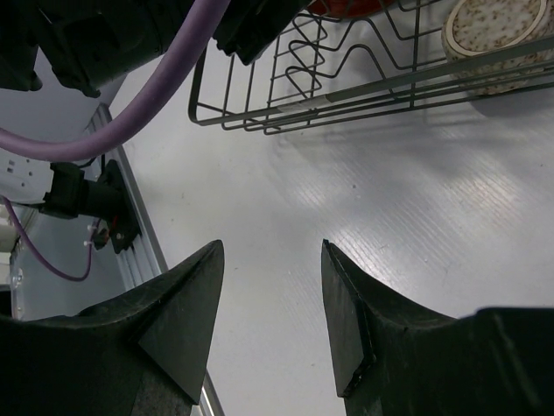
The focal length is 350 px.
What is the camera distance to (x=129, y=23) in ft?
0.615

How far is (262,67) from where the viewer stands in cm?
46.0

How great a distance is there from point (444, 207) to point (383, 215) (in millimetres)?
53

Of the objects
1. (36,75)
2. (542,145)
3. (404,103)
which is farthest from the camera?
(404,103)

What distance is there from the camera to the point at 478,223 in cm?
26.5

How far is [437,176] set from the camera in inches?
11.47

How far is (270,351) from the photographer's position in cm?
36.7

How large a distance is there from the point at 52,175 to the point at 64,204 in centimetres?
4.9

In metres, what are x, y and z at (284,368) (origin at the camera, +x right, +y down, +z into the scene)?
(0.007, 0.164, 0.352)

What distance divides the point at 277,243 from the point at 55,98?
662mm

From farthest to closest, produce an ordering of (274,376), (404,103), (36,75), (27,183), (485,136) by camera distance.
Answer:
(27,183) → (274,376) → (404,103) → (485,136) → (36,75)

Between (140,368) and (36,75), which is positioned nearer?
(140,368)

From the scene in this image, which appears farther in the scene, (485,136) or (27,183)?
(27,183)

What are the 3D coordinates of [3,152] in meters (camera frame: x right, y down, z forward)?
(-0.352, -0.071, 0.445)

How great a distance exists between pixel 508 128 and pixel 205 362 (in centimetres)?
27.7

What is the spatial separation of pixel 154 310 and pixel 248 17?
0.756 ft

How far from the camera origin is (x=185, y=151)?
54.5 cm

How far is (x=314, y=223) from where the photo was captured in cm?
36.3

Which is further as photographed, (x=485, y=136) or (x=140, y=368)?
(x=485, y=136)

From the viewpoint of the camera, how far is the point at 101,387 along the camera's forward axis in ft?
0.190

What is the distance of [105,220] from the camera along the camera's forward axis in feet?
2.051

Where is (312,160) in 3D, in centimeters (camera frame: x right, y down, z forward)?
(3.9, -5.2, 38.0)

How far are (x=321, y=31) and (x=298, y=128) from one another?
12.1 centimetres
